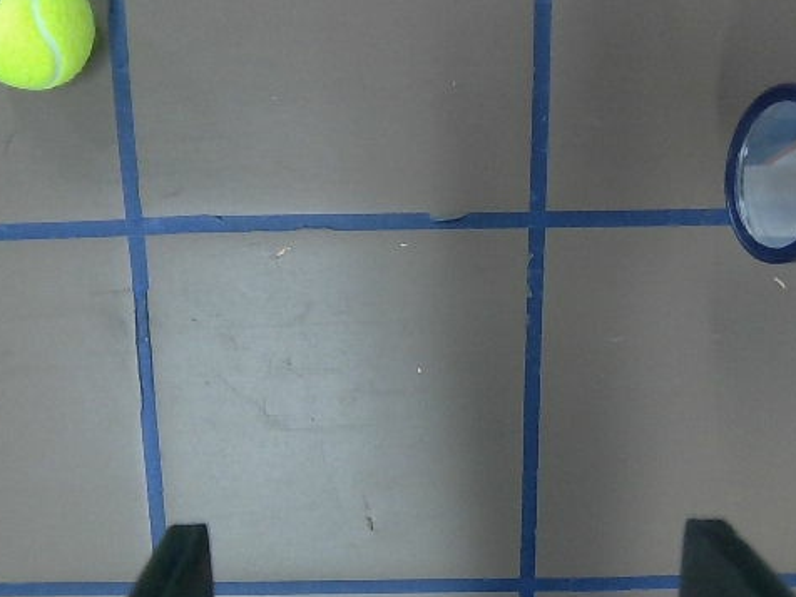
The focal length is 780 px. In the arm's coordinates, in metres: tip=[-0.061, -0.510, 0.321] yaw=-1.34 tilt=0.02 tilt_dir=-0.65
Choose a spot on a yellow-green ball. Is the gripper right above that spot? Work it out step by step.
Yellow-green ball: pixel (20, 14)
Spot straight below the gripper: (412, 306)
Gap right in the image ≈ -0.193 m
Gap up in the image ≈ 0.159 m
Image right, in the arm's axes = (cos(yaw), sin(yaw)) = (cos(-1.34), sin(-1.34)) = (0.229, -0.973)
Image up, in the arm's axes = (-sin(yaw), cos(yaw)) = (0.973, 0.229)
Move = gap right * image right + gap up * image up = -0.193 * (0.229, -0.973) + 0.159 * (0.973, 0.229) = (0.111, 0.224) m
New position = tip + move = (-0.061, -0.510) + (0.111, 0.224) = (0.050, -0.286) m
Distance to move = sqrt(0.111^2 + 0.224^2) = 0.250 m
Lined up (within 0.02 m)? 0.250 >= 0.02, so no
